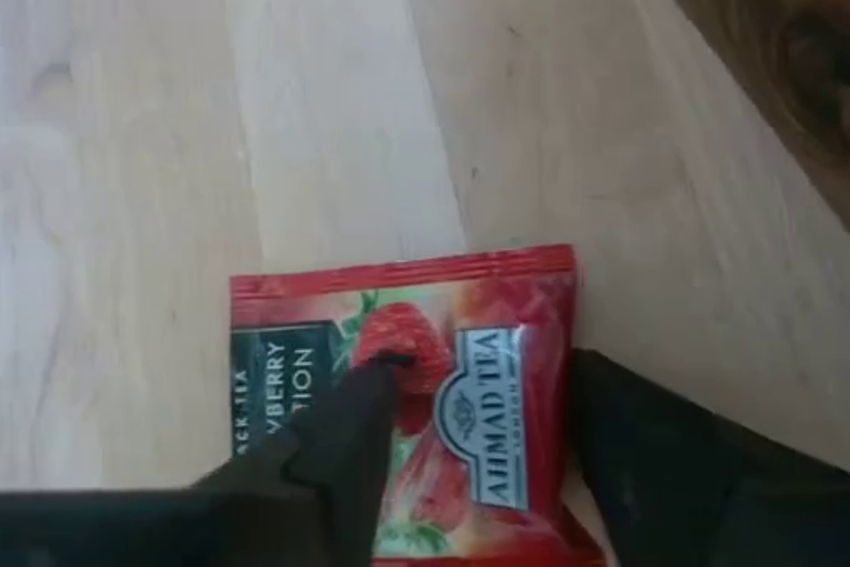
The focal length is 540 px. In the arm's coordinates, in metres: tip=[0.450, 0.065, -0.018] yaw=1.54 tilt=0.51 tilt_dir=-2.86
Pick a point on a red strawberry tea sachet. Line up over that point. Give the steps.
Red strawberry tea sachet: at (472, 311)
Where the gripper would land: (476, 366)
Offset right in the image ~ 0.002 m
Offset up in the image ~ 0.010 m
Image right, in the arm's axes = (cos(yaw), sin(yaw)) = (cos(1.54), sin(1.54)) = (0.031, 1.000)
Image up, in the arm's axes = (-sin(yaw), cos(yaw)) = (-1.000, 0.031)
Move = offset right * image right + offset up * image up = 0.002 * (0.031, 1.000) + 0.010 * (-1.000, 0.031) = (-0.010, 0.002) m
Goal = tip + move = (0.450, 0.065) + (-0.010, 0.002) = (0.440, 0.067) m
Length of the move = sqrt((-0.010)**2 + 0.002**2) = 0.010 m
Lined up already (within 0.02 m)? 0.010 < 0.02, so yes
